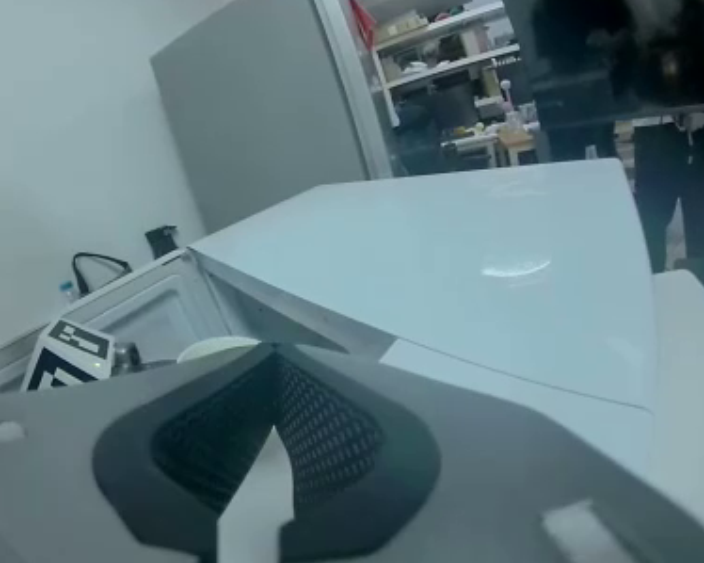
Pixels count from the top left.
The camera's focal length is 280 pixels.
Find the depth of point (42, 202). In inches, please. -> The camera is 16.0 in from point (42, 202).
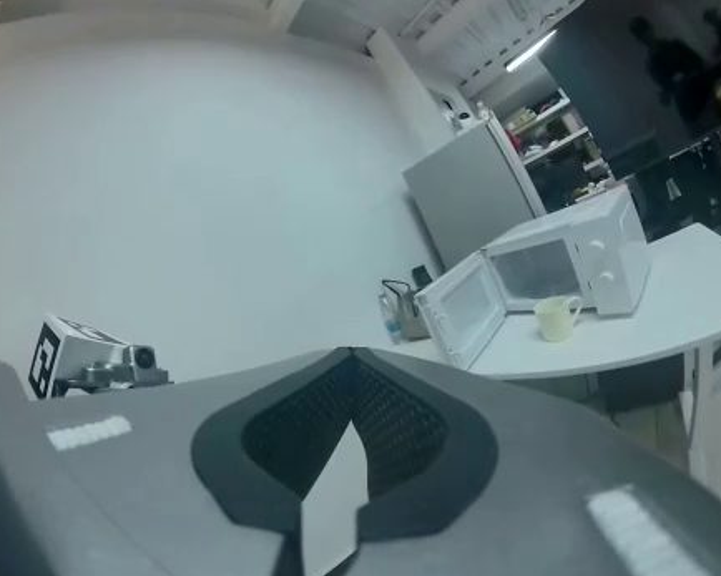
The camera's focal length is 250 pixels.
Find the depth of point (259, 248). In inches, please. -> The camera is 33.8 in from point (259, 248).
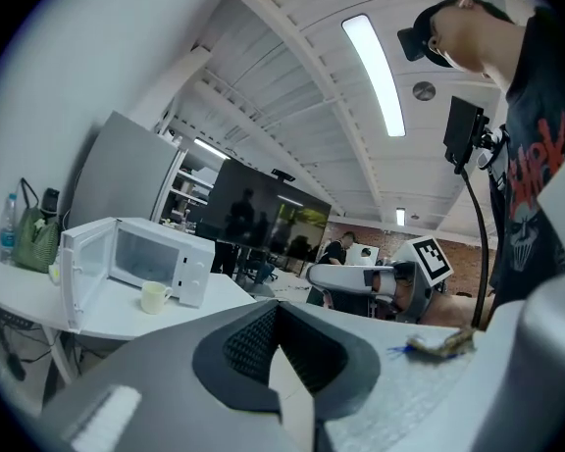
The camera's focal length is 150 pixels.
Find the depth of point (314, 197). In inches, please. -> The camera is 61.5 in from point (314, 197).
